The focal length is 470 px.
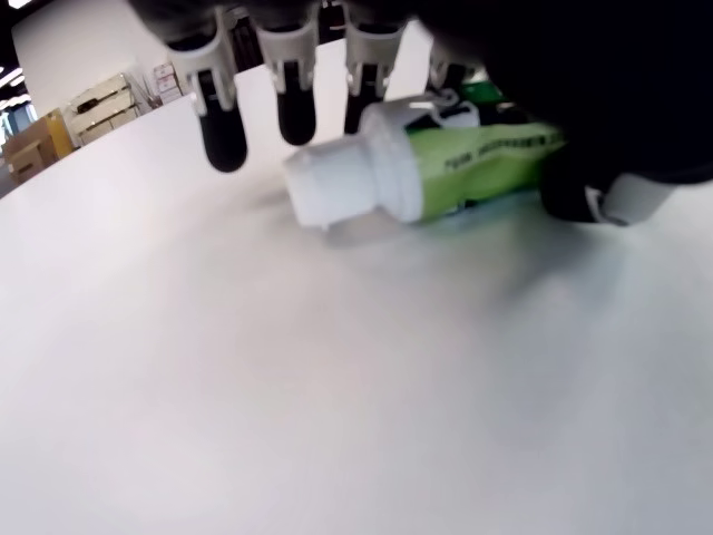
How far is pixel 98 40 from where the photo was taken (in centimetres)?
464.3

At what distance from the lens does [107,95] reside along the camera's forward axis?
4.97 meters

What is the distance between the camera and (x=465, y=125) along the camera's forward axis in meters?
0.12

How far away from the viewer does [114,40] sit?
477.4 cm

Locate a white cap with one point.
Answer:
(335, 190)
